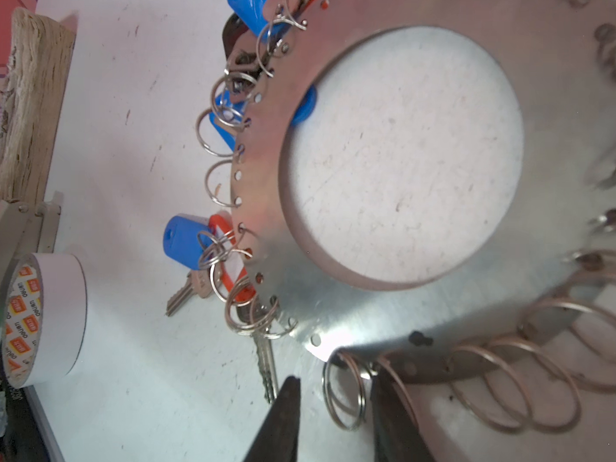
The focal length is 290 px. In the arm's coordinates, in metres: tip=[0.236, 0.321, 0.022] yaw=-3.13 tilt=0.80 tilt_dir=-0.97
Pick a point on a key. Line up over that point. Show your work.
Key: at (196, 287)
Spot straight below the gripper: (349, 384)
Gap right in the image ~ -0.085 m
Gap up in the image ~ 0.030 m
Image right, in the arm's axes = (cos(yaw), sin(yaw)) = (cos(-3.13), sin(-3.13)) = (-1.000, -0.012)
Image up, in the arm's axes = (-sin(yaw), cos(yaw)) = (0.012, -1.000)
Move = gap right * image right + gap up * image up = -0.085 * (-1.000, -0.012) + 0.030 * (0.012, -1.000) = (0.085, -0.029) m
Target = tip + move = (0.236, 0.321) + (0.085, -0.029) = (0.321, 0.292) m
Distance to move = sqrt(0.085**2 + (-0.029)**2) = 0.090 m
Lined up before the move (within 0.02 m)? 0.090 >= 0.02, so no
